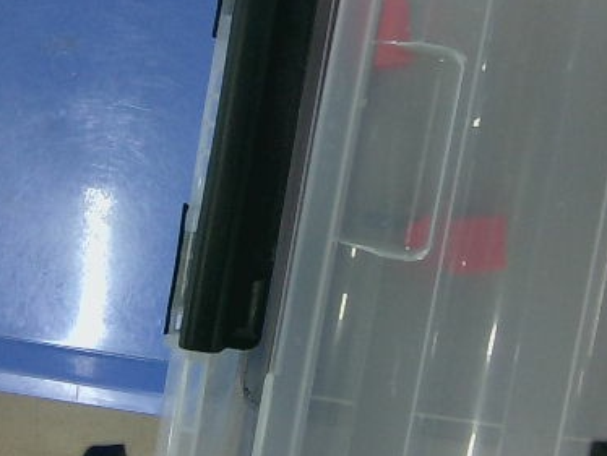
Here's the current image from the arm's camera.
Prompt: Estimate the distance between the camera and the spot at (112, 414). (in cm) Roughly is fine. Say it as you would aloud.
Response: forty-eight centimetres

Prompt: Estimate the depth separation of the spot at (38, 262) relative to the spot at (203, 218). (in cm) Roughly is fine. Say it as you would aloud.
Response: seventeen centimetres

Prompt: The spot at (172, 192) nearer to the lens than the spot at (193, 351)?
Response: no

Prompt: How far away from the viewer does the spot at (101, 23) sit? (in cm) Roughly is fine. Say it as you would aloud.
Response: forty-five centimetres

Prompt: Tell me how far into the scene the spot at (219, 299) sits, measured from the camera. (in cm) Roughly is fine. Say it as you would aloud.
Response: twenty-nine centimetres

